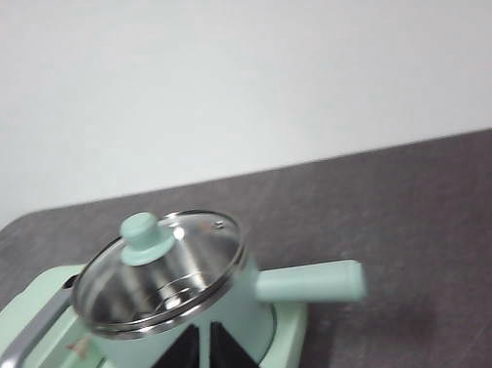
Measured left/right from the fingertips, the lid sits 2.9 cm to the left.
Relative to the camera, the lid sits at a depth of 36.8 cm.
